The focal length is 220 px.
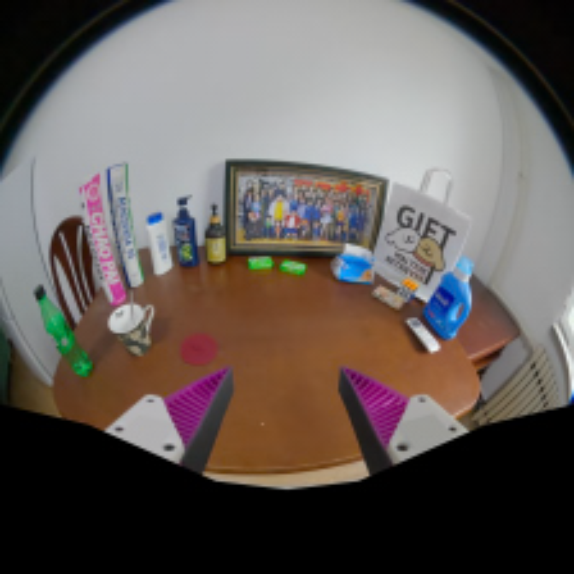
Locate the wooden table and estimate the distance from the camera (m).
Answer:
(270, 334), 0.534 m

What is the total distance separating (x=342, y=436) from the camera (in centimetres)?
33.6

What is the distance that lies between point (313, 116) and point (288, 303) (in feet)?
2.202

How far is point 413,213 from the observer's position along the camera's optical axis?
633 mm

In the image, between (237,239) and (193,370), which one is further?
(237,239)

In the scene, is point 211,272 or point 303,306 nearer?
point 303,306

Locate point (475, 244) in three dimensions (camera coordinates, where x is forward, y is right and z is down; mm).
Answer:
(1042, 1223, -270)

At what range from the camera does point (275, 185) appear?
738 millimetres

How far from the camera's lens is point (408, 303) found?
2.252 ft

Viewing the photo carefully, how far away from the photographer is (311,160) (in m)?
0.740

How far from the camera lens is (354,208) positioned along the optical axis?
809mm

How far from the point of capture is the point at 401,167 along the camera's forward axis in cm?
78.0

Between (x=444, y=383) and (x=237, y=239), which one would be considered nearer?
(x=444, y=383)

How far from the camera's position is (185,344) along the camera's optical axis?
47.5 centimetres

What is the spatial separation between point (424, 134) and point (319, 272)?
0.822 m

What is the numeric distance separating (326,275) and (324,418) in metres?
0.504

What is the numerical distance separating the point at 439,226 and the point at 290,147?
582mm

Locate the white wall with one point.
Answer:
(283,90)

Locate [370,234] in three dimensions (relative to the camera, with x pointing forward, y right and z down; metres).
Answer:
(0.871, 0.343, -0.215)
